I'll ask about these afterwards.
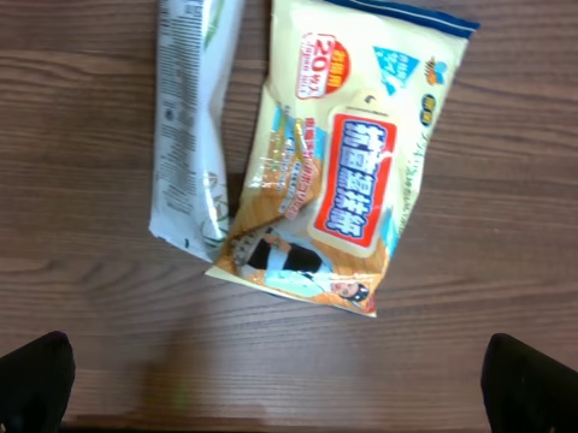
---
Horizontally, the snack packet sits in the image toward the left.
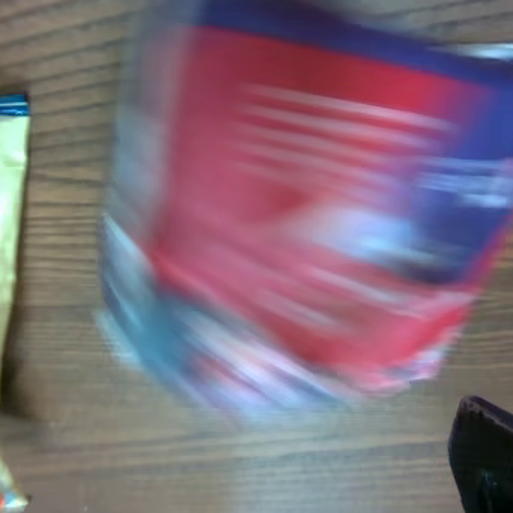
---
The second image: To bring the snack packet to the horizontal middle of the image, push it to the left.
